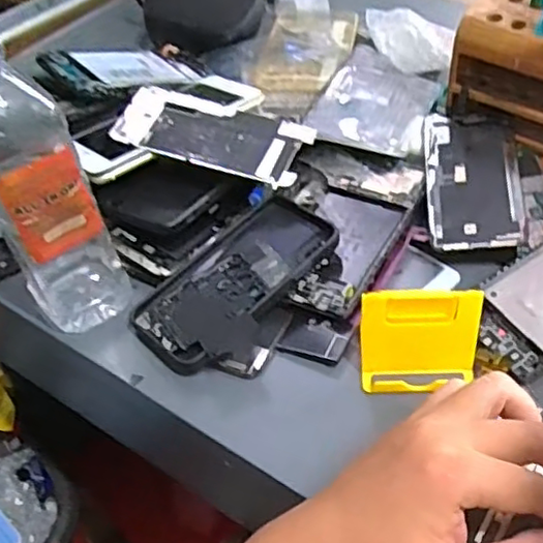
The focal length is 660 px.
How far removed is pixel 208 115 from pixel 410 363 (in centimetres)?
25.1

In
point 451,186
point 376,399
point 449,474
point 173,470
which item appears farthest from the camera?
point 173,470

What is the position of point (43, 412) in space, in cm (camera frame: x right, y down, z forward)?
(-28.4, 18.0, 83.1)

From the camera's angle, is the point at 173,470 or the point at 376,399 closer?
the point at 376,399

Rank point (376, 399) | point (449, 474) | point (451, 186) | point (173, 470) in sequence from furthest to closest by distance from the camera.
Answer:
point (173, 470), point (451, 186), point (376, 399), point (449, 474)

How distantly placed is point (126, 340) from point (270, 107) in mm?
240

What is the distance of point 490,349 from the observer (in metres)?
0.403

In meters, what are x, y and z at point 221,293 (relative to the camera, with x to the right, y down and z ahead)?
(-0.032, 0.018, 0.455)

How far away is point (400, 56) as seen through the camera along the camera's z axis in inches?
22.81

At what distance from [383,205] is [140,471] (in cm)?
59.3

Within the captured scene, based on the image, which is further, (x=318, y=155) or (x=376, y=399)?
(x=318, y=155)

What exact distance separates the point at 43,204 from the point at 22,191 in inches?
0.52

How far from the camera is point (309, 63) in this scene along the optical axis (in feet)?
2.116

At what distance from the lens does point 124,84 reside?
57.2 cm

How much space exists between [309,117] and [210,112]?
0.076 metres

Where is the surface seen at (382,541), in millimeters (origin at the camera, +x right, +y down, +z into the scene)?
(50, 121, 276)

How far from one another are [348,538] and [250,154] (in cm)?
30.5

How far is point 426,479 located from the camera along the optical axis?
280mm

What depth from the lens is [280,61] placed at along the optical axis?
2.123 feet

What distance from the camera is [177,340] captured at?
1.436 feet

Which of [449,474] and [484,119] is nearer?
[449,474]

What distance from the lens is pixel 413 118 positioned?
0.552m

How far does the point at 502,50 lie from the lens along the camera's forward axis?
1.613 feet
